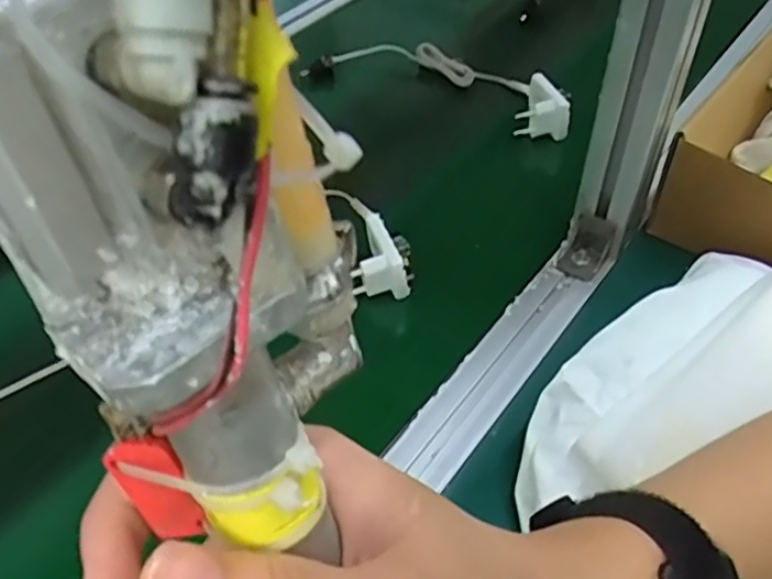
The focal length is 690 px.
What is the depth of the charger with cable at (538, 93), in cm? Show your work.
Edge pixels: (320, 57), (569, 124)
Actual size ≈ 25.5 cm
Apparent size = √((569 − 320)² + (124 − 57)²) = 258 px
Distance from the camera = focal length × actual size ÷ apparent size = 690 × 25.5 ÷ 258 = 68.2 cm
